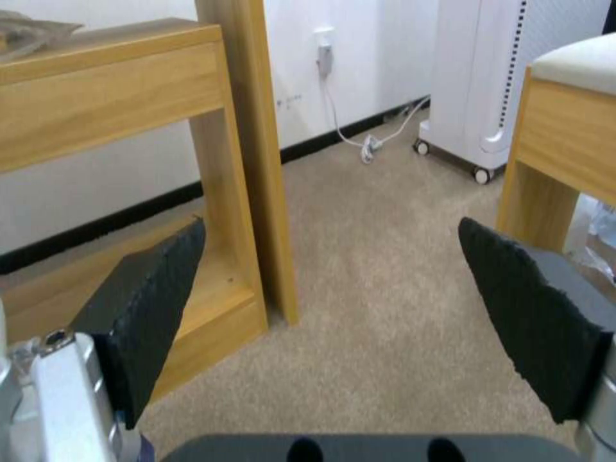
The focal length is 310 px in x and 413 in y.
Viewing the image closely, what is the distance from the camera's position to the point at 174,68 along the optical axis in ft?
1.527

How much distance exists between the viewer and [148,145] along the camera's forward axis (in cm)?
112.3

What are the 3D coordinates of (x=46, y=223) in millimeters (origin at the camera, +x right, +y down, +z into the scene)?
(-885, -22, 1032)

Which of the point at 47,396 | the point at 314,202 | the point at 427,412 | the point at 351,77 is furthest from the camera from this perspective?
the point at 351,77

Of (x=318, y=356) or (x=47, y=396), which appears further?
(x=318, y=356)

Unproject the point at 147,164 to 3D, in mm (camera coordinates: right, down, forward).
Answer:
(-599, -188, 1143)

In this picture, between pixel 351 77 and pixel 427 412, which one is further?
pixel 351 77

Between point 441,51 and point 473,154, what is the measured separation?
30.9 cm

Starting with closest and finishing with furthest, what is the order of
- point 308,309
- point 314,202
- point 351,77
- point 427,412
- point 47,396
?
point 47,396, point 427,412, point 308,309, point 314,202, point 351,77

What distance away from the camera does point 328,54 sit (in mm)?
1356

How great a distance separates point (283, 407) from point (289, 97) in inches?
39.53

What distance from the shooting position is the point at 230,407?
0.625 m

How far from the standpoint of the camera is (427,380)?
63.5 cm

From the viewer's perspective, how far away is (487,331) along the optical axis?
2.304 ft

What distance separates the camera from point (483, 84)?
102.8 cm

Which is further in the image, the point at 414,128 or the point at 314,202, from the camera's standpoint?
the point at 414,128

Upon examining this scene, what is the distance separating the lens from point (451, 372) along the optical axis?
0.642 m

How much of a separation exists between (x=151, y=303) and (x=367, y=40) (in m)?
1.556

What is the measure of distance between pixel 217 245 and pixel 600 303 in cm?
81.8

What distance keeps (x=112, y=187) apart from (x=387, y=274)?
0.976 metres

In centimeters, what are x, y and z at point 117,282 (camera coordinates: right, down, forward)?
(-5.4, 1.0, 8.7)

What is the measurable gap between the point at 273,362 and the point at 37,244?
92.3 centimetres

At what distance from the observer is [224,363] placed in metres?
0.695
